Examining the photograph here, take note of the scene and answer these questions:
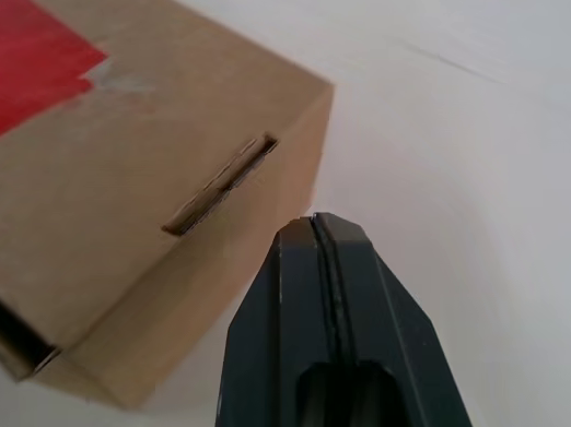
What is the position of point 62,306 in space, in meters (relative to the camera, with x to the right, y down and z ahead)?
(-0.039, 0.016, 0.076)

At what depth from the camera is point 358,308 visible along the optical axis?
6.2cm

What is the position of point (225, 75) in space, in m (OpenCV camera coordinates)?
(-0.016, -0.037, 0.116)

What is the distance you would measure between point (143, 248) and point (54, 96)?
0.172ft

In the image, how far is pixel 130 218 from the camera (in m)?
0.09

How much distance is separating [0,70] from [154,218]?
0.208 feet

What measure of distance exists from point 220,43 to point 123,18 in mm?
30

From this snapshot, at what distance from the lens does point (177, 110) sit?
0.352 feet

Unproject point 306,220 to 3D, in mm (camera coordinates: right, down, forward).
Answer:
(4, 1, 89)

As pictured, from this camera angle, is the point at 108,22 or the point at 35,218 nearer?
the point at 35,218

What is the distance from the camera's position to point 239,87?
11.3cm

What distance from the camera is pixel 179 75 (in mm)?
114

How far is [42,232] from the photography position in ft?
0.28

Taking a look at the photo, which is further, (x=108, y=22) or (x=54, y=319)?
(x=108, y=22)

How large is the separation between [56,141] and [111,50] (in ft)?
0.11

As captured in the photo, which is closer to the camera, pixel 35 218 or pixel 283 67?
pixel 35 218

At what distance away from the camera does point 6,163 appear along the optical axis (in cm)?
9.5

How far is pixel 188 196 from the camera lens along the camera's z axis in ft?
0.31

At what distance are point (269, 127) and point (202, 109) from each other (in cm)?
1.8

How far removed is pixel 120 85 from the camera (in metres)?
0.11
